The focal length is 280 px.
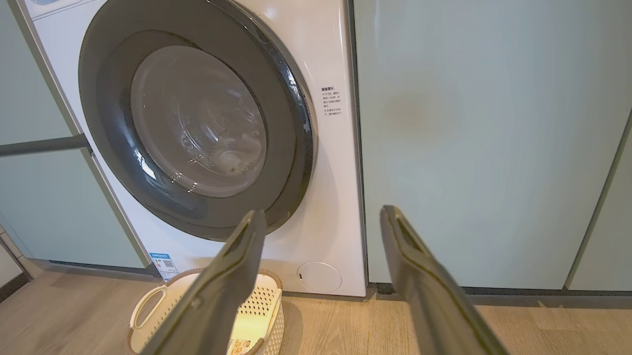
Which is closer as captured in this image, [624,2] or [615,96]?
[624,2]

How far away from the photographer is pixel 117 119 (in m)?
0.593

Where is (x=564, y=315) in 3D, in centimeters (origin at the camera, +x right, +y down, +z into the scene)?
(58.5, 32.7, 61.2)

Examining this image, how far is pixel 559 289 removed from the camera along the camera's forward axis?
58.4 cm

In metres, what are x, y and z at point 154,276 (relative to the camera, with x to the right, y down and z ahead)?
(-0.513, 0.316, 0.892)

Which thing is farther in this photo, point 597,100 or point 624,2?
point 597,100

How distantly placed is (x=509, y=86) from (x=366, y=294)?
0.576m

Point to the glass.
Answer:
[239, 148]

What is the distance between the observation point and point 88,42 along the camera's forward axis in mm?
508

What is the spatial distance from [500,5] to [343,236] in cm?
48.8

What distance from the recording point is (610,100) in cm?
39.9

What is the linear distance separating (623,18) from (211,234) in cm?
80.1

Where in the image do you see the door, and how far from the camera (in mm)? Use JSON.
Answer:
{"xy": [200, 117], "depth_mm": 573}

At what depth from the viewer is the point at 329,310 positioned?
718 mm

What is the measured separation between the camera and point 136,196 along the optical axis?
0.652 metres

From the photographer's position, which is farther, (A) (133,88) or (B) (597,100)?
(A) (133,88)

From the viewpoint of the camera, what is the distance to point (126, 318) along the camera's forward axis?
79.1 cm

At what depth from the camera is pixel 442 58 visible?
0.420 metres

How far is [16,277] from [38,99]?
0.776 meters
